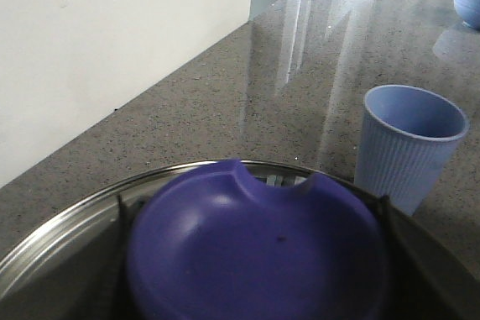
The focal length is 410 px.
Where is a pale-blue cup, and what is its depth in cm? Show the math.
Pixel: (398, 140)
Edge pixels: (362, 119), (443, 166)
Apparent span = sqrt((443 - 362)^2 + (166 - 119)^2) = 94 px
Physical span ≈ 7.5 cm
Depth = focal length * physical span / apparent span = 410 * 7.5 / 94 = 32.7 cm
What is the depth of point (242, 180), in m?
0.106
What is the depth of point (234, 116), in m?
0.491
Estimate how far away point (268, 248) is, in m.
0.095
